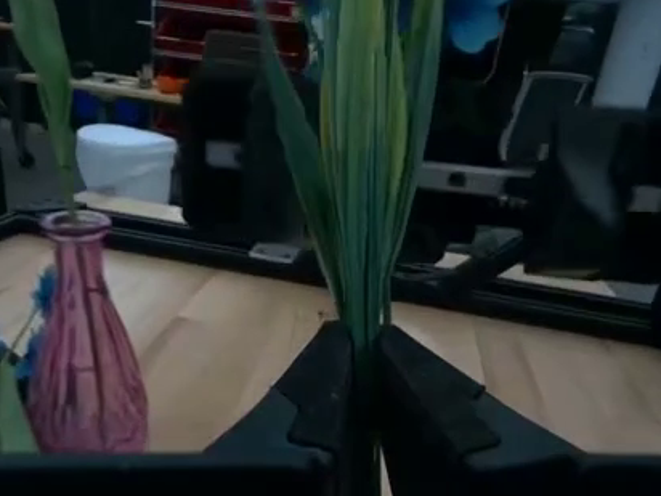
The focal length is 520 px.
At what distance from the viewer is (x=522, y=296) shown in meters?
0.57

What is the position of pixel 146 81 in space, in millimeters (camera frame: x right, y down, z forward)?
(-988, -895, 2784)

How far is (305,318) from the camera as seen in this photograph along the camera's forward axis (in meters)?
0.50

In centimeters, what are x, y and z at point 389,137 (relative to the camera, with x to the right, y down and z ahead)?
(1.2, -2.3, 10.9)

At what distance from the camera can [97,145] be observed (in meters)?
2.15

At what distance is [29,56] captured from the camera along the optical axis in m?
0.25

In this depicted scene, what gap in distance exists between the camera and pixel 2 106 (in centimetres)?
352.9

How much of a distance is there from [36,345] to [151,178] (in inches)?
82.05

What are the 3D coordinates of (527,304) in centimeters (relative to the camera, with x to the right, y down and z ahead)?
(20.7, 5.9, 54.8)

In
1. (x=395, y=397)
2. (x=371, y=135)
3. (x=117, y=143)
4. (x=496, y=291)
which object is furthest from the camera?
(x=117, y=143)

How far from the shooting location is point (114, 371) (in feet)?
0.94

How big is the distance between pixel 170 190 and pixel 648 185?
2335 millimetres

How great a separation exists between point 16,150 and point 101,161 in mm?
1721

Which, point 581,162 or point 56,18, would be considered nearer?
point 581,162

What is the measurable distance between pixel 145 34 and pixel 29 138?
3.676 feet

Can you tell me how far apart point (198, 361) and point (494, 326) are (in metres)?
0.30

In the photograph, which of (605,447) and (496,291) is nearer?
(605,447)

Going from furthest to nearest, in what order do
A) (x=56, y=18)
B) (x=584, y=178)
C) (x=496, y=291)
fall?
1. (x=496, y=291)
2. (x=56, y=18)
3. (x=584, y=178)

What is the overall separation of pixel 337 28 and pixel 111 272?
19.62 inches

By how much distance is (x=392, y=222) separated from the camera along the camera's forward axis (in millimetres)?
111

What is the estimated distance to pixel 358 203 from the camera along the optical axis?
4.30 inches

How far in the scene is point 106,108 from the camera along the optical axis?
301.7cm

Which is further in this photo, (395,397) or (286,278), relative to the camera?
(286,278)
